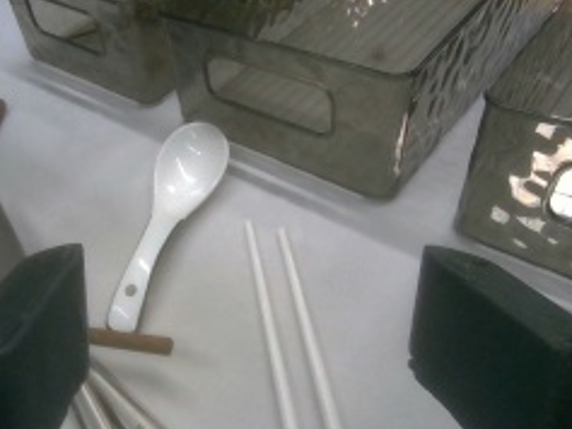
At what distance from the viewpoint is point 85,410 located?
0.662ft

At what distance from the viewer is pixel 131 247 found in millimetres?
274

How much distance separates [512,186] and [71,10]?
0.289 metres

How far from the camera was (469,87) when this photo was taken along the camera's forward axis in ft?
1.059

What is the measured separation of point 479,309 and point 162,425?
0.159 m

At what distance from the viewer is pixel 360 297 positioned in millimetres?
249

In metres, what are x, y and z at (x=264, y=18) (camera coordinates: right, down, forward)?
(-0.017, -0.139, 0.381)

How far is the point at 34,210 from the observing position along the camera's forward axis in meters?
0.296

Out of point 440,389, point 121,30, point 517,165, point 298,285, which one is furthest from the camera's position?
point 121,30

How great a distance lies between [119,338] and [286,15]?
0.285 metres

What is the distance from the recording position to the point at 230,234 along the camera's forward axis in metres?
0.278

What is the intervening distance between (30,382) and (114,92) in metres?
0.342

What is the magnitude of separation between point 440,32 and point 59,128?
283 mm

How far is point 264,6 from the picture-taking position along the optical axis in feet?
1.237

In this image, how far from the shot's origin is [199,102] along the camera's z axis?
12.73 inches

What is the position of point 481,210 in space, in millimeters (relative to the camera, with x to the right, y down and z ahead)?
(87, -1, 255)

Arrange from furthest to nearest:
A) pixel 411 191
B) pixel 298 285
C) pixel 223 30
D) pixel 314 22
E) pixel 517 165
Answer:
pixel 314 22
pixel 411 191
pixel 223 30
pixel 298 285
pixel 517 165

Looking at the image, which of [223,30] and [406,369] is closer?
[406,369]

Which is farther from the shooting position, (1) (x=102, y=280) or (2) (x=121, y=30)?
(2) (x=121, y=30)

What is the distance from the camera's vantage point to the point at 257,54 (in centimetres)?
26.8

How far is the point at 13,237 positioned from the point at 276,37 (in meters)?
0.244

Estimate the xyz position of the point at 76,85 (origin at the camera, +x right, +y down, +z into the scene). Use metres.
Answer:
(-0.162, -0.100, 0.390)

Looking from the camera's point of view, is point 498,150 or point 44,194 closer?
point 498,150
